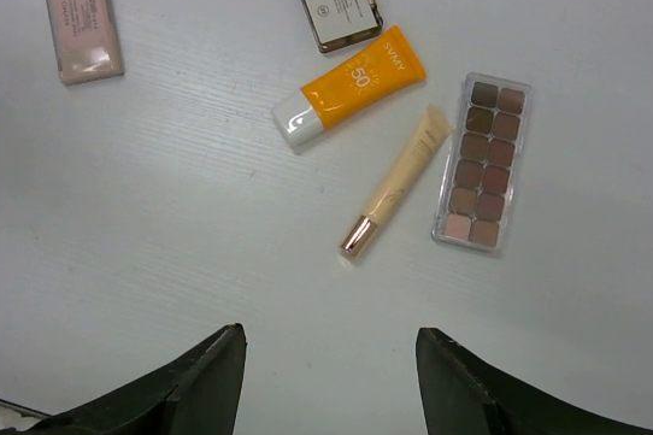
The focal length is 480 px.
To grasp the long brown eyeshadow palette, the jaws have to slide right.
For alignment with the gold cap, the direction of travel is right.
The lateral shift required before the jaws line up with the orange tube is 0.6in to the right.
The gold cap sits 13.4in from the camera.
The orange tube has a depth from the camera of 13.5in.
The long brown eyeshadow palette lies ahead of the gripper tips, along the gripper axis, by 8.3in.
